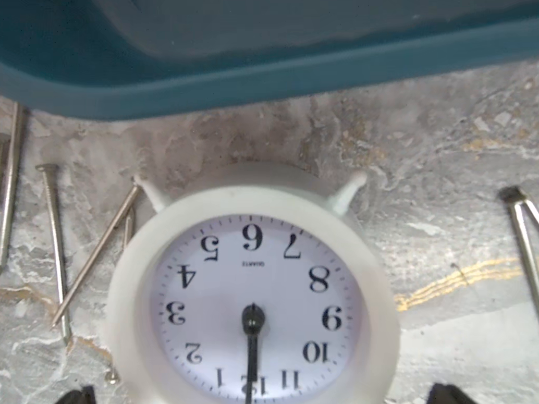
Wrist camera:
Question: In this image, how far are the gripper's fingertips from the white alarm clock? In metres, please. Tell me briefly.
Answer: Approximately 0.02 meters.

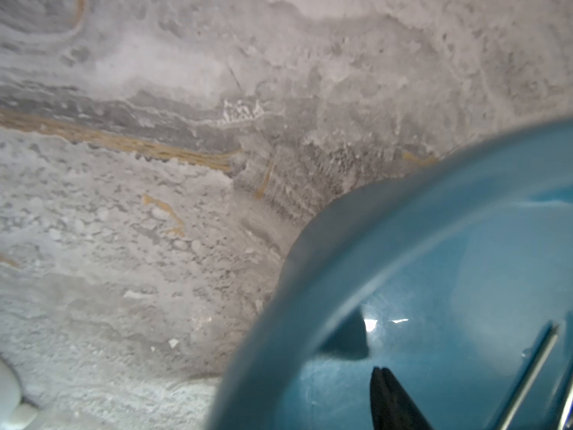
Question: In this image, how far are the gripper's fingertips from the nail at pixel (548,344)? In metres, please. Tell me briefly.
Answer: Approximately 0.10 meters.

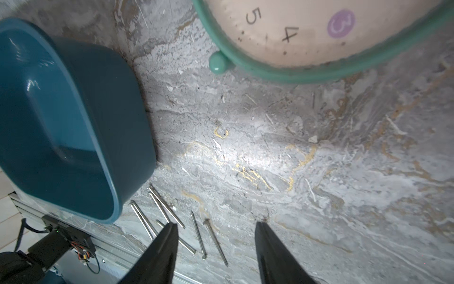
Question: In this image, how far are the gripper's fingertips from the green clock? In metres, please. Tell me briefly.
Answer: Approximately 0.11 meters.

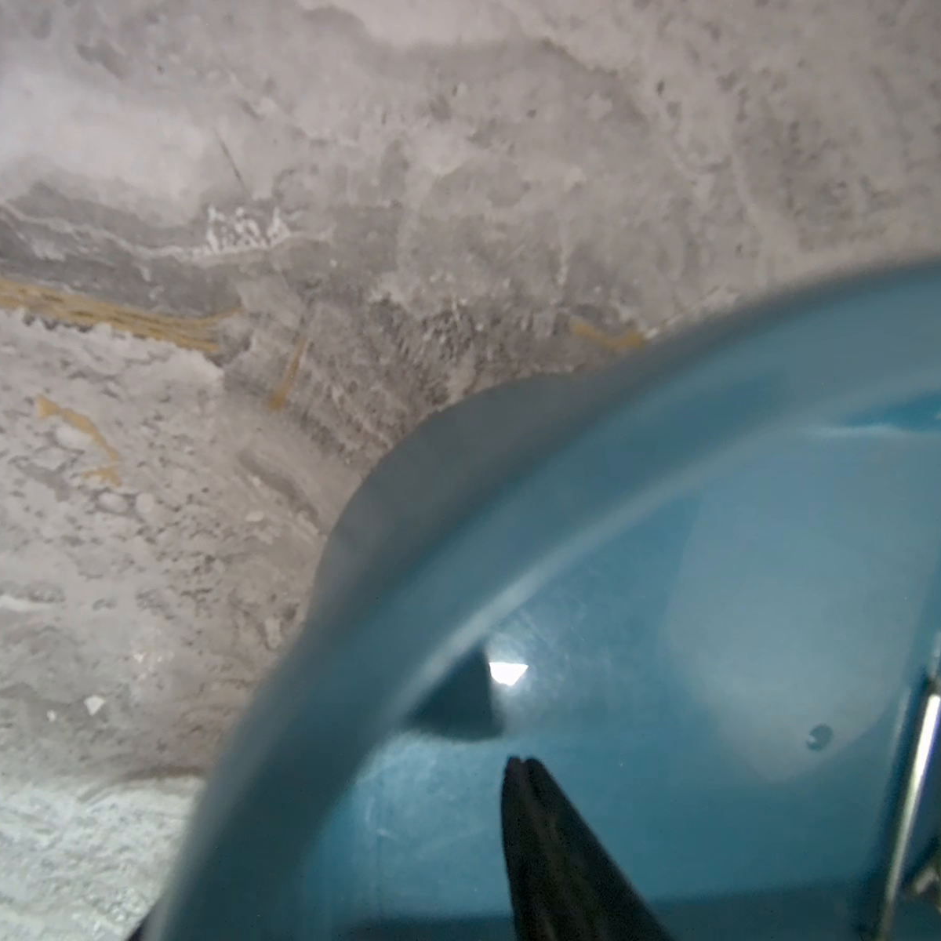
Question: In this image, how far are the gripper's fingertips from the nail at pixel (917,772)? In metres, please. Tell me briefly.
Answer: Approximately 0.12 meters.

